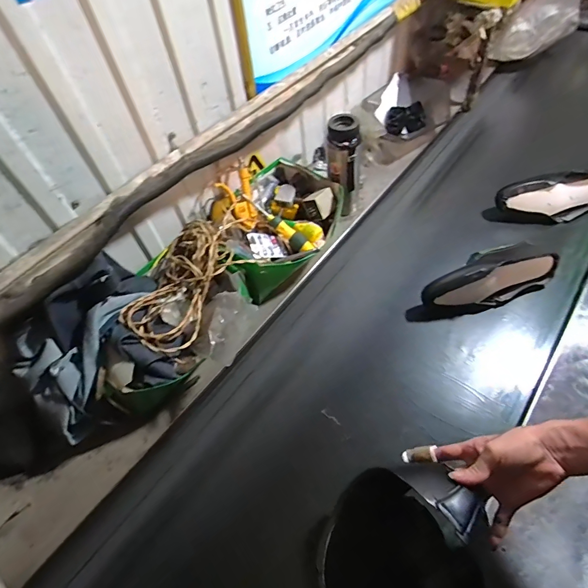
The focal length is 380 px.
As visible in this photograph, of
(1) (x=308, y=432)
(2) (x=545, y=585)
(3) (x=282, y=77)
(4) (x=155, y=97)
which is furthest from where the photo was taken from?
(3) (x=282, y=77)

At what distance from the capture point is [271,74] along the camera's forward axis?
0.828 m

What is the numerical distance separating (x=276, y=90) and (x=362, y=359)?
1.990 feet

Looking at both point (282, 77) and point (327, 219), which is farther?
point (327, 219)

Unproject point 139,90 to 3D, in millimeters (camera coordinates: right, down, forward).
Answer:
(-247, -326, 613)

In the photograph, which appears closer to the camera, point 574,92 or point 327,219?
point 327,219

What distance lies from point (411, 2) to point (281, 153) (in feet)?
1.846

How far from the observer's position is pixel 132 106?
615mm

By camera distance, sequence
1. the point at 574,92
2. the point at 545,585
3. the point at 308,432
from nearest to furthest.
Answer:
the point at 545,585 < the point at 308,432 < the point at 574,92

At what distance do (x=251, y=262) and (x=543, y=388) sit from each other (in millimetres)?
591

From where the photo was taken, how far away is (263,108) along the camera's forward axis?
2.688ft

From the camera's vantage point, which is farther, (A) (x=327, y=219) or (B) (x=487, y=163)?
(B) (x=487, y=163)

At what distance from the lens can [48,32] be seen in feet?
1.563

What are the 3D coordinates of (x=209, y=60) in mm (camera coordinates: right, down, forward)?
(-154, -425, 697)

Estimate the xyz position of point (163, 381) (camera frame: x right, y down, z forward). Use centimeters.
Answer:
(-22.5, 15.1, 66.3)

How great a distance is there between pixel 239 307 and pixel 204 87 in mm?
417

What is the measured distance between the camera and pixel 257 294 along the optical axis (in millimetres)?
864

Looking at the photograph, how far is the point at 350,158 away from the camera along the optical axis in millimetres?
903

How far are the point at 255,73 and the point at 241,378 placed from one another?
63.3cm

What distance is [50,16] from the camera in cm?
47.0

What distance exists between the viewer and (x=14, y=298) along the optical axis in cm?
56.4

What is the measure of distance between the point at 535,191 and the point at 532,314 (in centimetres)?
34.6

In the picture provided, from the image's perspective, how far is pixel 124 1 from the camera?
53.3 cm
